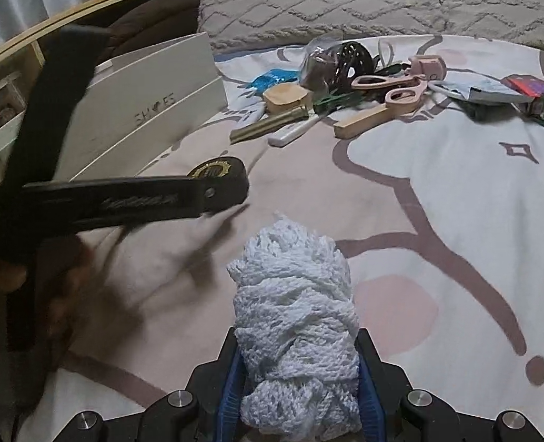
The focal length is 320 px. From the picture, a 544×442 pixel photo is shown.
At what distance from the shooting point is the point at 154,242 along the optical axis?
0.217 metres

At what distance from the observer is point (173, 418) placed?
0.066m

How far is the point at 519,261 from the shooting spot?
0.395 ft

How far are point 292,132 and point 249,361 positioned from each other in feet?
0.748

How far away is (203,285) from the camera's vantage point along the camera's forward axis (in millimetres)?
171

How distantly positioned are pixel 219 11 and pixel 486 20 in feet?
2.172

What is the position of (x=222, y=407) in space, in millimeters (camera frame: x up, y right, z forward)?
(-48, -14, 74)

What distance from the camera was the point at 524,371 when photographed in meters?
0.083

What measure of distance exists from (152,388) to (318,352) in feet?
0.278

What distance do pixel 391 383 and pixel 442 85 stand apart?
0.326m

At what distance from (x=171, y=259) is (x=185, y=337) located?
0.064 metres

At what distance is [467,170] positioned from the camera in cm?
18.1

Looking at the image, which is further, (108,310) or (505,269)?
(108,310)

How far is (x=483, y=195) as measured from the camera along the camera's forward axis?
161mm

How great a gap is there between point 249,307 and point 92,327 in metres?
0.124

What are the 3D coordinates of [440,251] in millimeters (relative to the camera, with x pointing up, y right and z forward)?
(-13, 80, 141)

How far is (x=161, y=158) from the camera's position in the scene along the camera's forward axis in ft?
1.147

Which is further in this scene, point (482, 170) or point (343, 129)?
point (343, 129)

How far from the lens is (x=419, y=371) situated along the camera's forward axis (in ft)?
0.331

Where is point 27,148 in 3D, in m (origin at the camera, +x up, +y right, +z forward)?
(0.033, -0.102, 0.105)

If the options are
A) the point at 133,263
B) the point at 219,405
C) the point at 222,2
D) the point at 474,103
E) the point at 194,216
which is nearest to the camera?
the point at 219,405

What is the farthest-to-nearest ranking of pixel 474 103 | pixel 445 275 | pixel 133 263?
pixel 474 103, pixel 133 263, pixel 445 275

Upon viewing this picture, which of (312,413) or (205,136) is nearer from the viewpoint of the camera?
(312,413)
